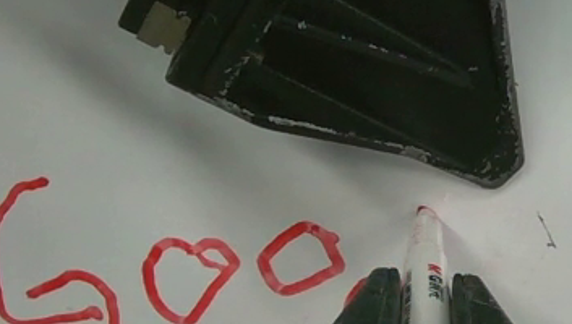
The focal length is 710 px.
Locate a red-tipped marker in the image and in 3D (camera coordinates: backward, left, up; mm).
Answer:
(423, 261), at (-138, -28, -20)

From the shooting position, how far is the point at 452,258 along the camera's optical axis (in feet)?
0.589

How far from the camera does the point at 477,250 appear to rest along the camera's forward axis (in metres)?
0.178

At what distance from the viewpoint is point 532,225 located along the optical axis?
0.567ft

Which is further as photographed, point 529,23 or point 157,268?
point 157,268

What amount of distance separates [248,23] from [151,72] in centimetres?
7.3

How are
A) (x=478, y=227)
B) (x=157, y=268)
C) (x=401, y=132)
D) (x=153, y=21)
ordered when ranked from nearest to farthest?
(x=153, y=21) < (x=401, y=132) < (x=478, y=227) < (x=157, y=268)

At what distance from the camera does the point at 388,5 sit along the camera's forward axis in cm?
13.5

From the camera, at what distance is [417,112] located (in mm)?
153

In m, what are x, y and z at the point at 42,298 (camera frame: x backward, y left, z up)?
(-0.216, 0.067, -0.039)

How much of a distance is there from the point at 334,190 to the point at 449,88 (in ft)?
0.159

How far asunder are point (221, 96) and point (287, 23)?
1.8cm

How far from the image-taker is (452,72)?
0.145m

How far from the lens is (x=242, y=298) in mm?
199

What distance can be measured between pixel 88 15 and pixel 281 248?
77 millimetres

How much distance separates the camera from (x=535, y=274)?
175 mm

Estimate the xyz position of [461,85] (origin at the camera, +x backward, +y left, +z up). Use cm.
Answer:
(-14.7, -3.7, 1.7)

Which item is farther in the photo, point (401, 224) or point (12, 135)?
point (12, 135)
